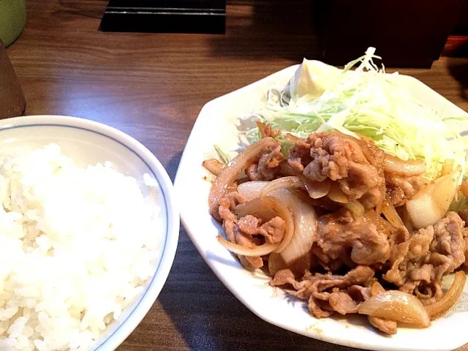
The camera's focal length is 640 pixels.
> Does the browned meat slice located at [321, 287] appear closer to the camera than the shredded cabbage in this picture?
yes
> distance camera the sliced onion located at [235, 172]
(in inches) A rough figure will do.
17 inches
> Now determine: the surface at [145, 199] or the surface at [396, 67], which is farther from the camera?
the surface at [396, 67]
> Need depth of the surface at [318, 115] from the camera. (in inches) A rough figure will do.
17 inches
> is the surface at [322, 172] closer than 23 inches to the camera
yes
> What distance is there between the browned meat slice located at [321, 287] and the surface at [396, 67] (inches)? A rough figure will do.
12 inches
